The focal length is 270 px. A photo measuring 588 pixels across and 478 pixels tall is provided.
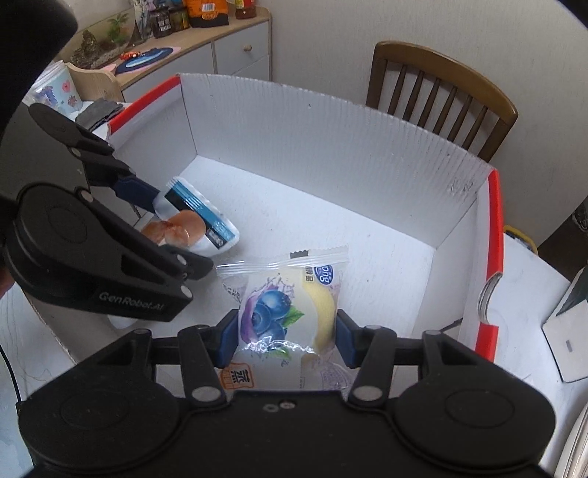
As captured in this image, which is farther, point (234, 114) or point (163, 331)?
point (234, 114)

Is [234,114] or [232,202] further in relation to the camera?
[232,202]

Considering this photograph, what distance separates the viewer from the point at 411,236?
0.780ft

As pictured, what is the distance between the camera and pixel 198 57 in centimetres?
51.0

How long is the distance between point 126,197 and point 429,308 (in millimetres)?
234

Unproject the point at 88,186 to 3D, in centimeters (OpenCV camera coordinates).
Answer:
(-9.4, -3.0, 10.0)

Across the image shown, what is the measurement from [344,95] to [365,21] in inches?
11.37

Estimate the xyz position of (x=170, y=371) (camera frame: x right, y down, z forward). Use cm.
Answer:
(-8.5, 8.6, 17.0)

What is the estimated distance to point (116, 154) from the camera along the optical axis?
0.181 meters

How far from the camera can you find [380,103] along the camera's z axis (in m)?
0.773

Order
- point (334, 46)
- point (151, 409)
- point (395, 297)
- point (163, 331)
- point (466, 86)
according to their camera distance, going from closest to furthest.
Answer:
point (151, 409) → point (163, 331) → point (395, 297) → point (466, 86) → point (334, 46)

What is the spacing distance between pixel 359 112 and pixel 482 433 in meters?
0.189

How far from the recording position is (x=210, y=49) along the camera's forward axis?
0.529 meters

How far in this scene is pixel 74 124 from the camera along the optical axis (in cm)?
12.0

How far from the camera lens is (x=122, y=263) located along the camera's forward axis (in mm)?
93

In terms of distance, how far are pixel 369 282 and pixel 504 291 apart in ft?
0.506

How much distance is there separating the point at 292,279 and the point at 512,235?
1149 millimetres

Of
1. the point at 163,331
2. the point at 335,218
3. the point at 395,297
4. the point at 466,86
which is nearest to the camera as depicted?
the point at 163,331

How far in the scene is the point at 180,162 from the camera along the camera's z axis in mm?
268

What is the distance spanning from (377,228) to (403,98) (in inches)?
28.51

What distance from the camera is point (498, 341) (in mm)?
189

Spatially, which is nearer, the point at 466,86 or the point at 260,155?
the point at 260,155

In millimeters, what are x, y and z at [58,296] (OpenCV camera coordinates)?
(-76, 15, 66)
